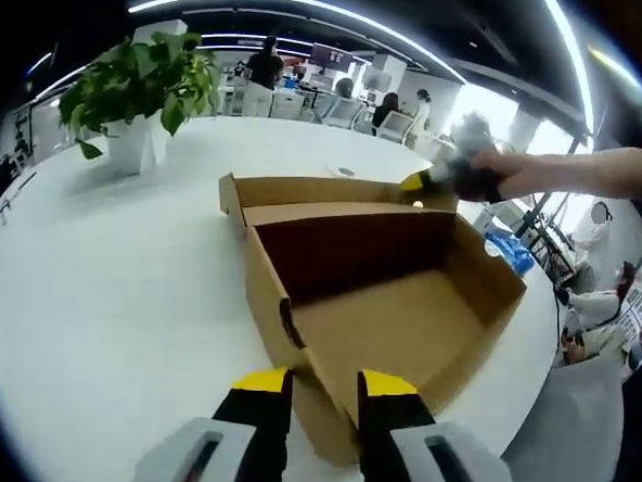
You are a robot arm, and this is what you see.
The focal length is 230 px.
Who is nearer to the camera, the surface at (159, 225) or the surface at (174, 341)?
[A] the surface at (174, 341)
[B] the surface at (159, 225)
A
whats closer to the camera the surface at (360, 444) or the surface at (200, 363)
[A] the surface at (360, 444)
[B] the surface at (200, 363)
A
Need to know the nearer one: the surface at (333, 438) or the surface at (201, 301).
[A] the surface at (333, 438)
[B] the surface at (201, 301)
A
